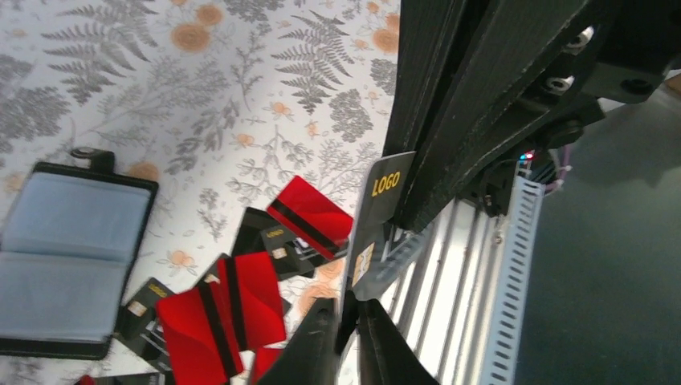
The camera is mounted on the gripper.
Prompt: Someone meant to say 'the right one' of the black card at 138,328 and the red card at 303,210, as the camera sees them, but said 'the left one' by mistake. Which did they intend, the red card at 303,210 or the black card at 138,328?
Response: the red card

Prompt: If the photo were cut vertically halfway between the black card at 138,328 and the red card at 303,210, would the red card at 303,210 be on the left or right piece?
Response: right

